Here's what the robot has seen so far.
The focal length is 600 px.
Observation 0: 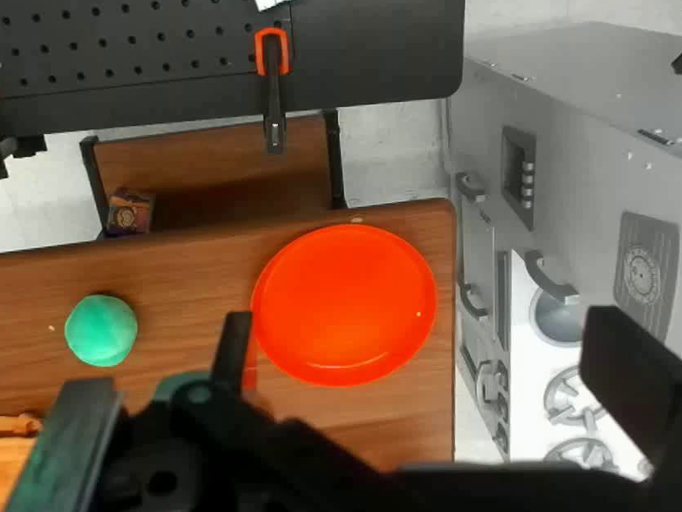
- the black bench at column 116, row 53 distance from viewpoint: 0.51m
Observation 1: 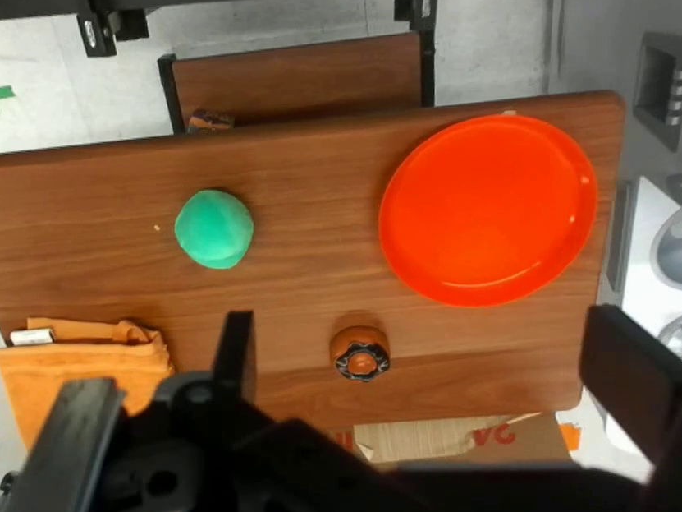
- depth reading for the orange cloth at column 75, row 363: 0.59m
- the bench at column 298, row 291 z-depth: 0.59m
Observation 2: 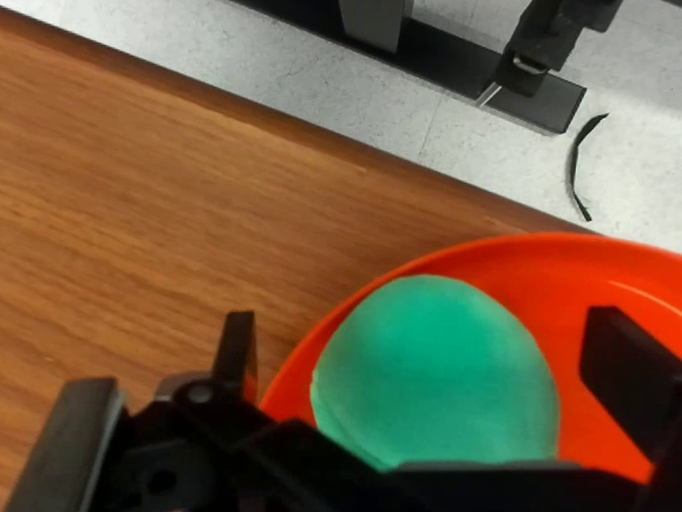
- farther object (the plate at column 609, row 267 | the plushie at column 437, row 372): The plate
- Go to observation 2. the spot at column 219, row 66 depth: 0.93m
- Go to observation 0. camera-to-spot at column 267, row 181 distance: 1.28m
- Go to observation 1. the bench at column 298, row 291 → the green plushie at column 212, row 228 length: 0.13m
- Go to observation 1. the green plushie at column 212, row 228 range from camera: 0.48m
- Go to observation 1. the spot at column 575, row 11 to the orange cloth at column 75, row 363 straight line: 0.92m
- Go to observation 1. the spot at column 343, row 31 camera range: 1.18m
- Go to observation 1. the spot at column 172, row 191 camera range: 0.53m
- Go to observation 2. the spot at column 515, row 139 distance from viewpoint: 0.90m
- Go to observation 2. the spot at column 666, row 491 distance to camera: 0.08m
